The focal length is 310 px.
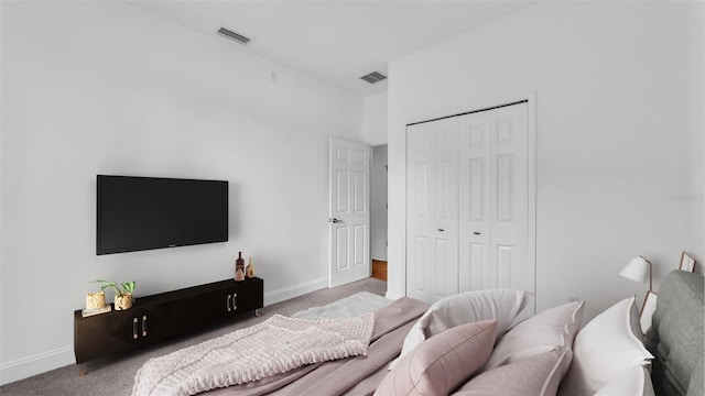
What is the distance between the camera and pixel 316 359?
1317mm

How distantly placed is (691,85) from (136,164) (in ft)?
13.8

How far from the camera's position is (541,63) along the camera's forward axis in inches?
107

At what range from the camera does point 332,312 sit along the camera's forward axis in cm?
190

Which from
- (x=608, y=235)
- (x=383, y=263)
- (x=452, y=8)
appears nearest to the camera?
(x=608, y=235)

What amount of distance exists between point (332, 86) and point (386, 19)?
1696 mm

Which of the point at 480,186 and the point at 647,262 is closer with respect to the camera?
the point at 647,262

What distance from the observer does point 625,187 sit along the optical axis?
230cm

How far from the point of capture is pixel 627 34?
7.54ft

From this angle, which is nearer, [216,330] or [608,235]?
[608,235]

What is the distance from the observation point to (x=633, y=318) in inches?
42.9

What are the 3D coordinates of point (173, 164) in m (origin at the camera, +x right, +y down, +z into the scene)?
(-1.76, -0.33, 3.07)

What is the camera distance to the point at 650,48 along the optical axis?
221cm

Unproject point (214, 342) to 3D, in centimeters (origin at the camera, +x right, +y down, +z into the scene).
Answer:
(-66, 69, 148)

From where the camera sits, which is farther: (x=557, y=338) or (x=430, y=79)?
(x=430, y=79)

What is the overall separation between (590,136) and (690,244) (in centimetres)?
96

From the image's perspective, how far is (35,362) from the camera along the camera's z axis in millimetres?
2346

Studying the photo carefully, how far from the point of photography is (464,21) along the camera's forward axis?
3.02 m

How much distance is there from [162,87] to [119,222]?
1.34 metres

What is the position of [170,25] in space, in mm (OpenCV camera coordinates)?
(-1785, -1688, 3059)

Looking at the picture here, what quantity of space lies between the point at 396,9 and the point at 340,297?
327cm

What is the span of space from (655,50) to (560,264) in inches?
66.8

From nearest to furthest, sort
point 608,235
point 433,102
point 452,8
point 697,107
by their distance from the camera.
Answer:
point 697,107
point 608,235
point 452,8
point 433,102
